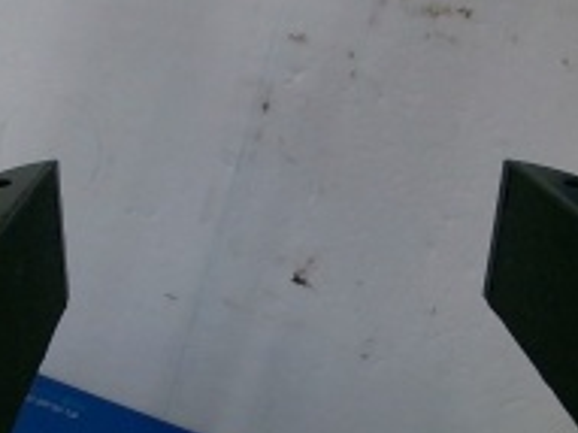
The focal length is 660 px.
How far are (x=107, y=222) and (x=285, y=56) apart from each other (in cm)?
10.8

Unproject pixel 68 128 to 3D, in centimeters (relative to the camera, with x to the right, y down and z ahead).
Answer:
(-10.1, -4.0, 28.9)

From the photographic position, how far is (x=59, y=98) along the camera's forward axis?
28.8cm

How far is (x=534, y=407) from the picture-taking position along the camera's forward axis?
287mm

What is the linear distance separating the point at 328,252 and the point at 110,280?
99 millimetres

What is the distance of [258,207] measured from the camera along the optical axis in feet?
0.941

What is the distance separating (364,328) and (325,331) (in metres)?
0.017

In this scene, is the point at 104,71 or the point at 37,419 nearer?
the point at 37,419

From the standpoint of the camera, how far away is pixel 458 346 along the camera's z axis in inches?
11.29

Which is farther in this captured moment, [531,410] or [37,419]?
[531,410]

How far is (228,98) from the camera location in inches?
11.15

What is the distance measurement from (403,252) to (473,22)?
9.9 cm

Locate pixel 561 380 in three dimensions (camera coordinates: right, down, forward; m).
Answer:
(0.037, 0.023, 0.096)

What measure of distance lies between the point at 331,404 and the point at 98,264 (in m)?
0.121

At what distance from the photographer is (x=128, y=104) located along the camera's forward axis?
28.6cm

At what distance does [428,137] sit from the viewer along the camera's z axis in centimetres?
28.0

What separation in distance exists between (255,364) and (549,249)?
210mm

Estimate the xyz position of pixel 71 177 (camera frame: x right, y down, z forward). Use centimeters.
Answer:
(-10.0, -1.8, 29.1)

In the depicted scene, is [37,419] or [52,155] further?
[52,155]

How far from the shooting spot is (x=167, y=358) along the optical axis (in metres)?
0.296

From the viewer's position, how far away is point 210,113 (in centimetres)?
28.4
